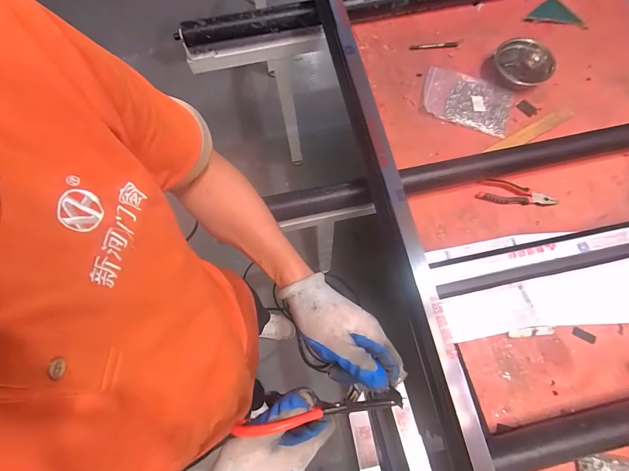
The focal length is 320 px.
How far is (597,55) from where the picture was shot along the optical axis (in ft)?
2.807

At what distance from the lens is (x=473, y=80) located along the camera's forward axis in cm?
87.0

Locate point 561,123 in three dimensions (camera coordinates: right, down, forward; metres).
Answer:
(0.625, -0.283, 0.803)

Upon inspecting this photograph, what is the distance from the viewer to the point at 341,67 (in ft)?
2.610

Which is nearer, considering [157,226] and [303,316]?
[157,226]

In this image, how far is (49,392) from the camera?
185mm

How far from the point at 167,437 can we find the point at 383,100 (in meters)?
0.903

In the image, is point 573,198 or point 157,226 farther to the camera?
point 573,198

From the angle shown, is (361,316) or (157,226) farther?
(361,316)

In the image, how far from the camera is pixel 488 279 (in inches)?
25.12

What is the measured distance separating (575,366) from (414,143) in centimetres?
61.0

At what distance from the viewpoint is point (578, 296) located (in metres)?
0.689

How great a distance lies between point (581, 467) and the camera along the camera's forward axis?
1.978ft

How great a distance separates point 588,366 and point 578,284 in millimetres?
170

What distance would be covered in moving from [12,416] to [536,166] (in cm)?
91.8

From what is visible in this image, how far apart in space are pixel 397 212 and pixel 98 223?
480mm

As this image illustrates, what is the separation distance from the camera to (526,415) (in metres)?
0.641

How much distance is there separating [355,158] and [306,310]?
132.6 centimetres

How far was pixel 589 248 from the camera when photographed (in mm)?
539

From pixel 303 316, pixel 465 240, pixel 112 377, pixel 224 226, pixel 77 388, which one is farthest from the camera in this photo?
pixel 465 240

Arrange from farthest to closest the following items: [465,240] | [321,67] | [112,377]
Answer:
[321,67] > [465,240] > [112,377]

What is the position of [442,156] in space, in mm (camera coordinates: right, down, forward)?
(332, -204, 822)

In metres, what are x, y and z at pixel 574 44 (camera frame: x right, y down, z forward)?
(0.715, -0.525, 0.873)
